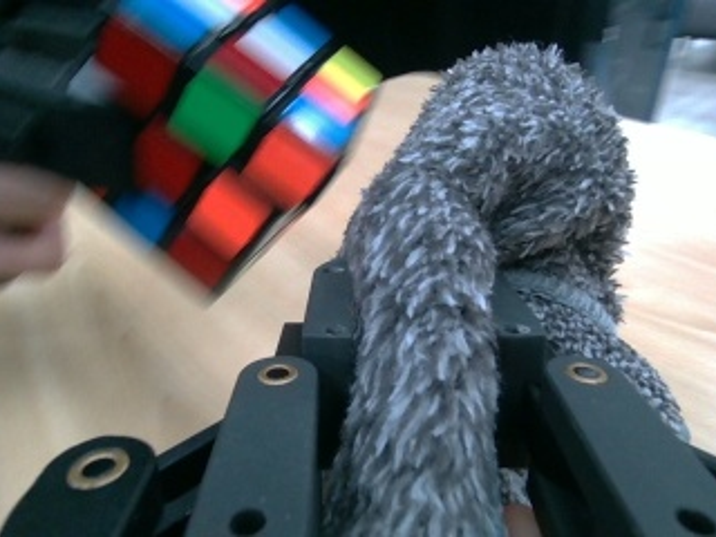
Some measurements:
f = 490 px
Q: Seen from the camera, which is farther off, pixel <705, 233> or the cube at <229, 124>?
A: pixel <705, 233>
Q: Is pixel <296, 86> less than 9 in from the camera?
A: yes
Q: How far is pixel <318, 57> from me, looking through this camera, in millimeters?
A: 112 mm
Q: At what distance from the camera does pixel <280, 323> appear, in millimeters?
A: 262 mm
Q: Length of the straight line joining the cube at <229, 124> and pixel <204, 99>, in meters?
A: 0.007 m
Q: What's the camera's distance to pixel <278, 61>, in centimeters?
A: 10.3 cm
